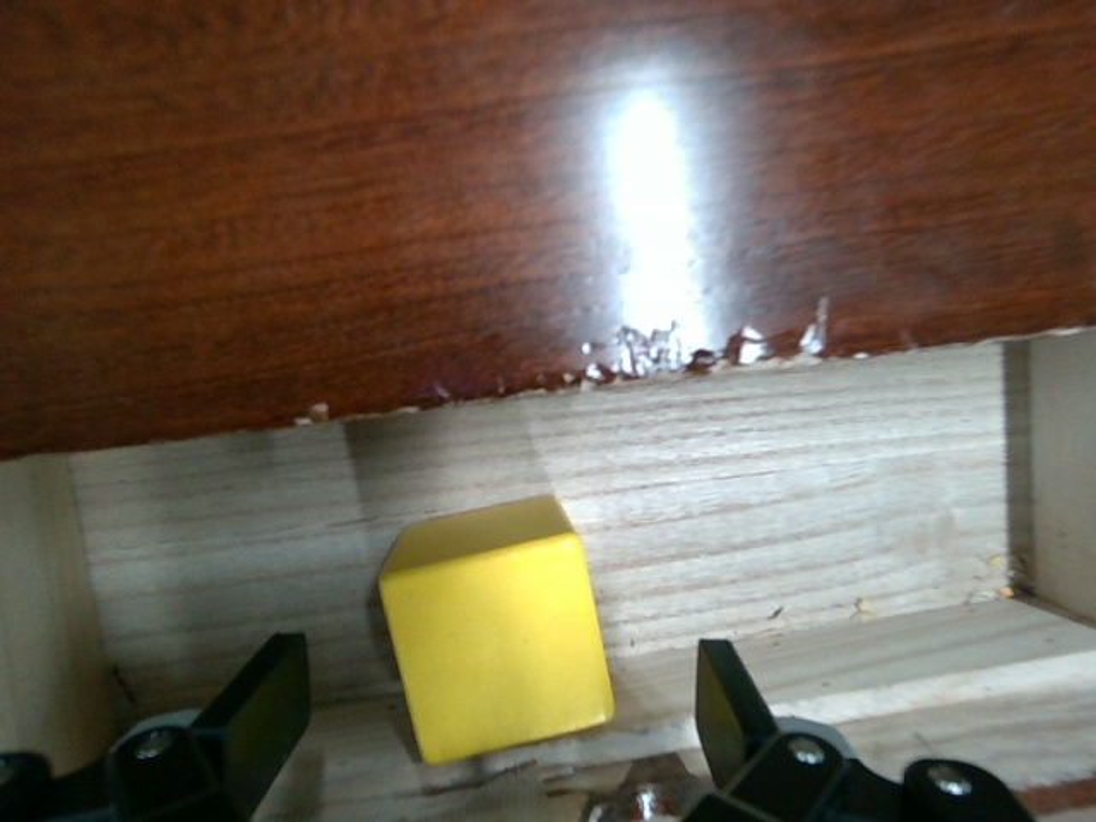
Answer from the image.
Q: how wide would u say the yellow block at (485, 589) is
Answer in inches. Roughly is fine. Leave out the unit.
A: 2
